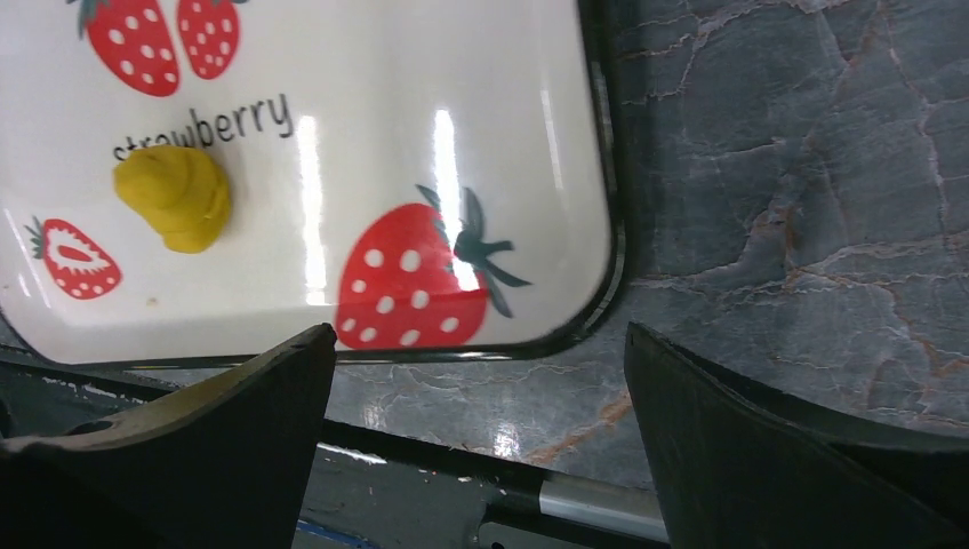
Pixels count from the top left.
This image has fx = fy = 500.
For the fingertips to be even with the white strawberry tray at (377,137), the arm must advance 8 centimeters.
